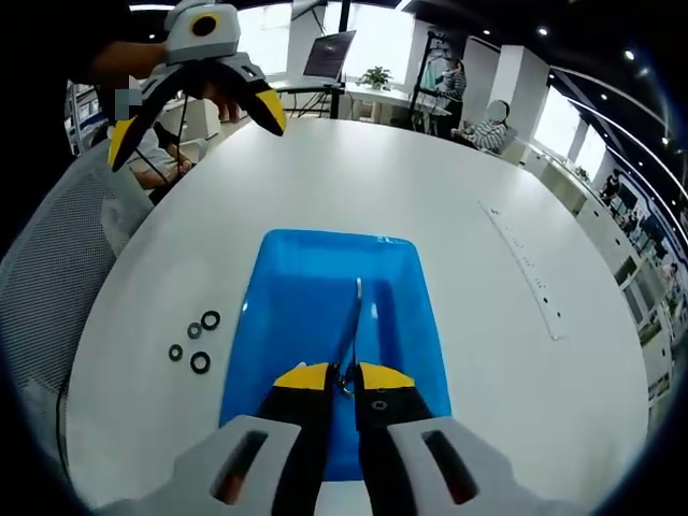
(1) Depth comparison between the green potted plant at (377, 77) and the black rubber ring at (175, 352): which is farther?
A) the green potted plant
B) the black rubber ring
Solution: A
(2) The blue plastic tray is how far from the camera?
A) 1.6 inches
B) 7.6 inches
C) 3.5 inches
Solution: B
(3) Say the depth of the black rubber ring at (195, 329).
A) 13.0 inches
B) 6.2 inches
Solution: B
